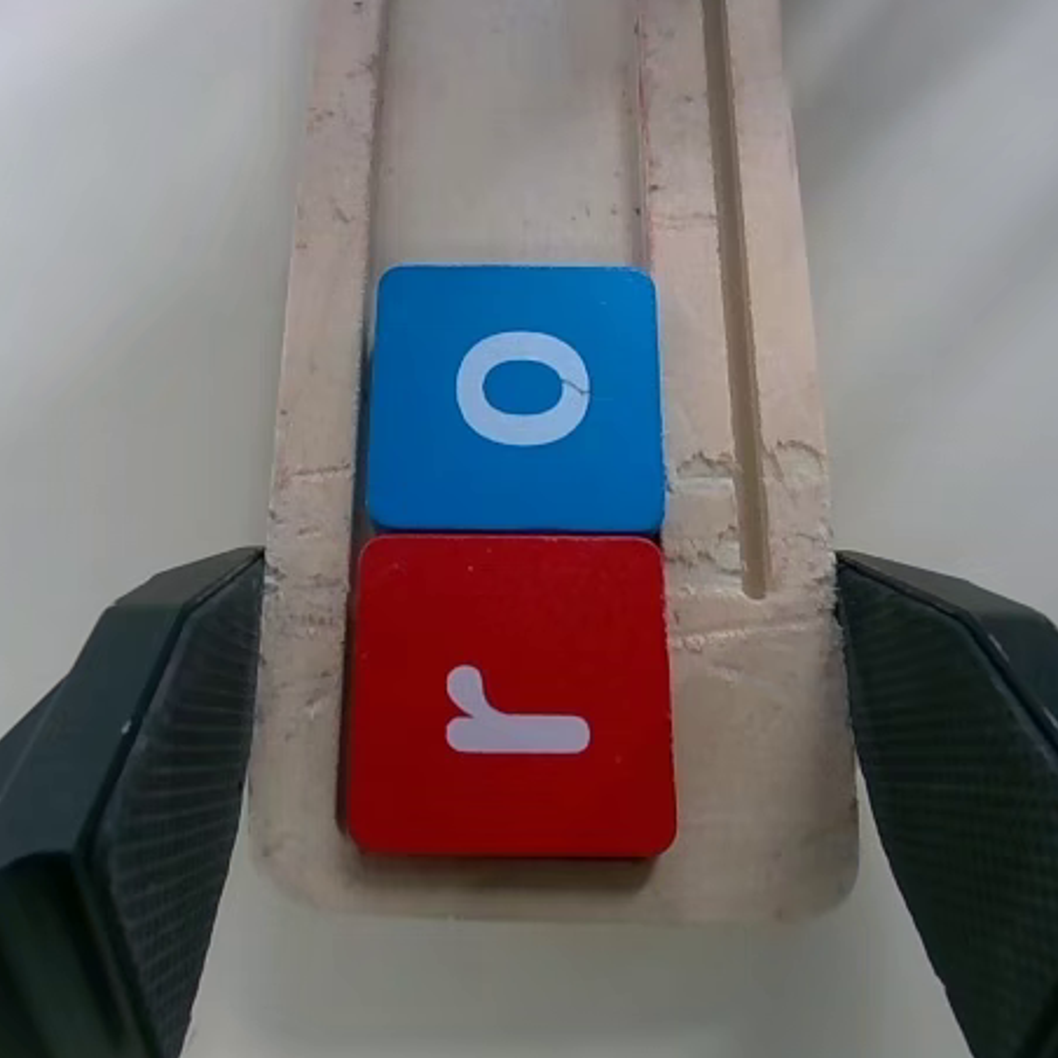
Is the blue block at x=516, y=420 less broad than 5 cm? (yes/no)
yes
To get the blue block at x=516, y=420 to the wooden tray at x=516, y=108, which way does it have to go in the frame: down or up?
up
